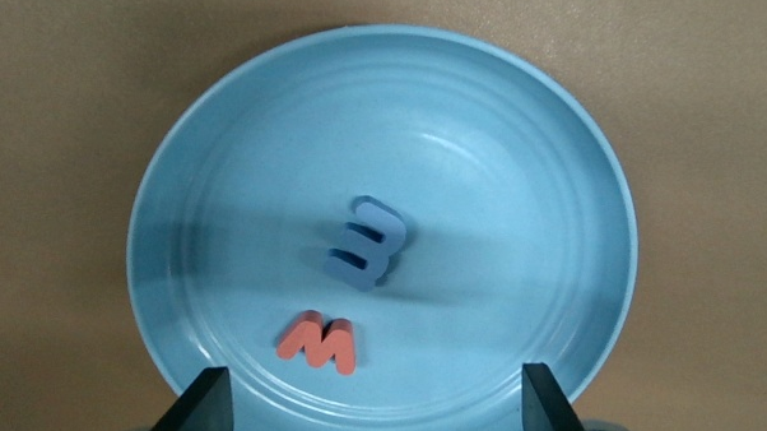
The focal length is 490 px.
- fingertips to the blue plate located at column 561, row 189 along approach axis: 4.5 cm
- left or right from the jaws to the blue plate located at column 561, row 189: Right
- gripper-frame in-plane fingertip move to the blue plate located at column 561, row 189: Right by 7.3 cm, then up by 5.6 cm
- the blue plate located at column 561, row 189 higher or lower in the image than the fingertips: Higher
